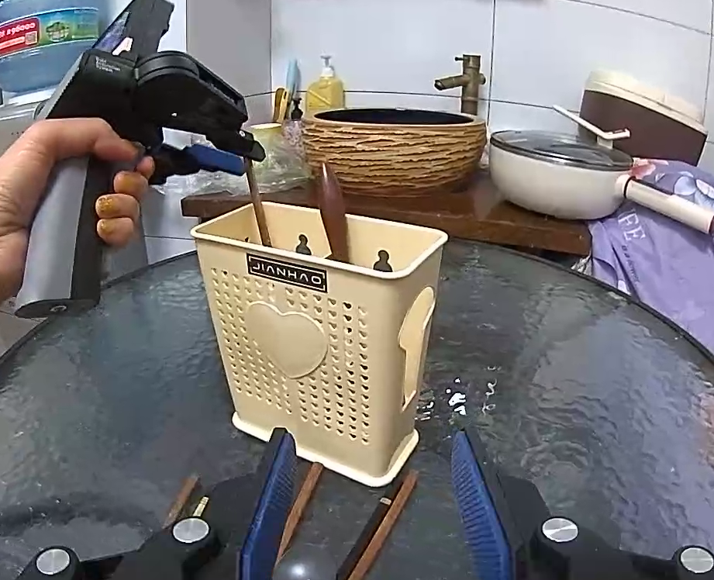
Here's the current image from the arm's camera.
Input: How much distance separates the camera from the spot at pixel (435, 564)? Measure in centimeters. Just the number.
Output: 23.9
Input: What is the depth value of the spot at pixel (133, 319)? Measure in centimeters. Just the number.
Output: 49.2
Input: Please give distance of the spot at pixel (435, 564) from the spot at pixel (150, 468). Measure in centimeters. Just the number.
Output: 20.5
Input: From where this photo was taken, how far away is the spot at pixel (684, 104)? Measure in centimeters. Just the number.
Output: 81.8
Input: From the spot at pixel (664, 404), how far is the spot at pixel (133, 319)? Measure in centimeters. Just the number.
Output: 54.7
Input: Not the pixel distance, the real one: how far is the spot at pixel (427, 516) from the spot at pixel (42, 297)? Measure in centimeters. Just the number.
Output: 24.8
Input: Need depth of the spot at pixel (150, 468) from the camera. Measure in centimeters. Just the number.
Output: 30.1
